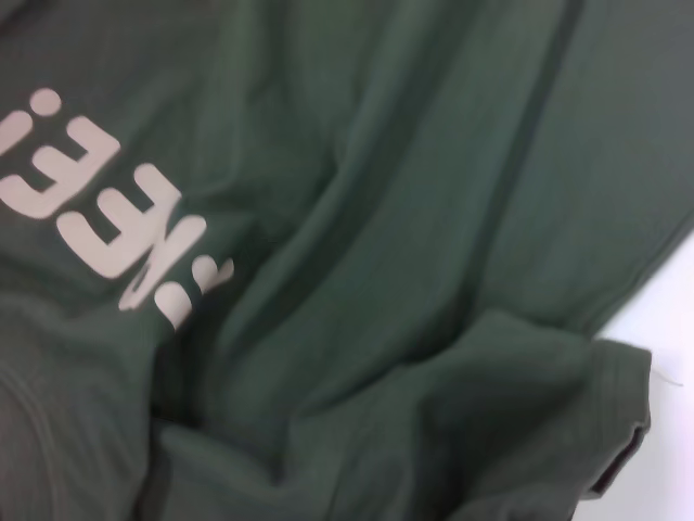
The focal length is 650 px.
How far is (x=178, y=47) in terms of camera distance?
0.328 meters

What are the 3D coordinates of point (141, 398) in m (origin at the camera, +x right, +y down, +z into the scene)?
(-0.086, 0.055, 0.268)

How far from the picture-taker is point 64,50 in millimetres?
325

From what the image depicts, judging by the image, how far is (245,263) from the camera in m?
0.301

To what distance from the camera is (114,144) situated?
31.4 centimetres

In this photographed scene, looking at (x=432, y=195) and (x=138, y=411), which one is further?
(x=432, y=195)

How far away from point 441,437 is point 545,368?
0.053 m

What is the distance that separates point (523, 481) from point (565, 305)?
0.085m

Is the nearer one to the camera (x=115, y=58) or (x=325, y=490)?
(x=325, y=490)

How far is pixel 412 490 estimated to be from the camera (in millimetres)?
285

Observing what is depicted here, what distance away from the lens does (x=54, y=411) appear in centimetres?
27.3

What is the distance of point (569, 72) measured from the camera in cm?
34.6

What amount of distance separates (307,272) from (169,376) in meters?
0.075

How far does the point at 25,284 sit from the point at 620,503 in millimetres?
278

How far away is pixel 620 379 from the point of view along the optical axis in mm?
271

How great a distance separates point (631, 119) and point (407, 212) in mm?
131

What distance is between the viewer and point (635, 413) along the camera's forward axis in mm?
265

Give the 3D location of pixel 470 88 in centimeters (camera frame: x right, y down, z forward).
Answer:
(5.9, -8.8, 33.4)

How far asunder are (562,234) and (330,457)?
155 mm

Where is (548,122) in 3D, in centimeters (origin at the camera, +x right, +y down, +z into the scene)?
(9.9, -7.1, 33.5)
